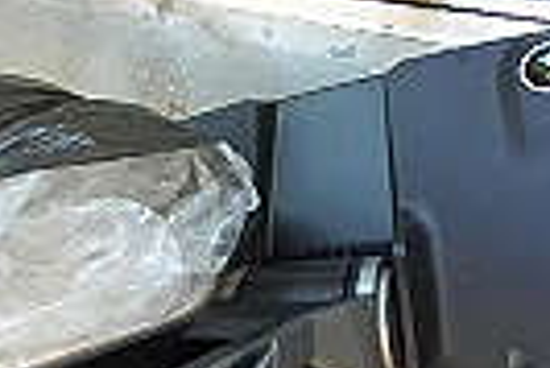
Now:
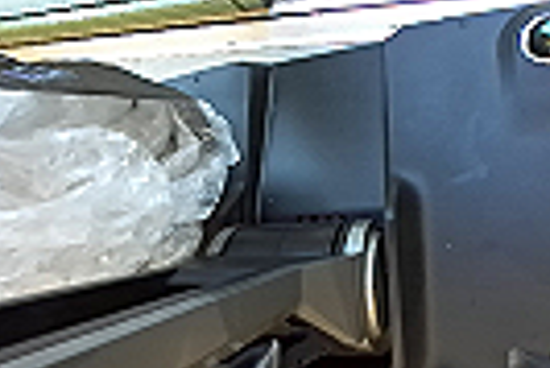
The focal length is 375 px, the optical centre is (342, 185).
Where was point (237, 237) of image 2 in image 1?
[250, 279]
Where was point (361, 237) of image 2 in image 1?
[373, 275]
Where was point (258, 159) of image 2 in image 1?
[267, 192]
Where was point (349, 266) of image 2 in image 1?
[361, 309]
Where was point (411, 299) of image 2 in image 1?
[427, 338]
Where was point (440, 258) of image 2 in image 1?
[453, 295]
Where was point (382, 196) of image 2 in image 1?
[391, 229]
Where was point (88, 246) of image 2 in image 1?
[106, 311]
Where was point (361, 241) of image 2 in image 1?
[373, 279]
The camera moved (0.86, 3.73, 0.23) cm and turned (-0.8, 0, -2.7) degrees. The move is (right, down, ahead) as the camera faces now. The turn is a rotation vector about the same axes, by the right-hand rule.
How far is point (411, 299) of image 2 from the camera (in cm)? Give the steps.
Same point in image 1: (427, 338)
Lens distortion: small
Without the rotation = (427, 338) rotated by (0.8, 0, 2.7) degrees = (419, 336)
Shift in y = 336 - 299 = 37 px
Pixels from centre = 336 - 185 = 151 px
Depth = (focal length · move down - pixels from centre · move ahead) / shift = (375 · 3.73 - 151 · 0.23) / 37 = (1398.75 - 34.73) / 37 = 1364.02 / 37 = 36.9 cm
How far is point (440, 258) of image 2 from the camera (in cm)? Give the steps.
Same point in image 1: (453, 295)
Lens distortion: small
Without the rotation = (453, 295) rotated by (0.8, 0, 2.7) degrees = (447, 294)
Shift in y = 294 - 258 = 36 px
Pixels from centre = 294 - 185 = 109 px
Depth = (focal length · move down - pixels from centre · move ahead) / shift = (375 · 3.73 - 109 · 0.23) / 36 = (1398.75 - 25.07) / 36 = 1373.68 / 36 = 38.2 cm
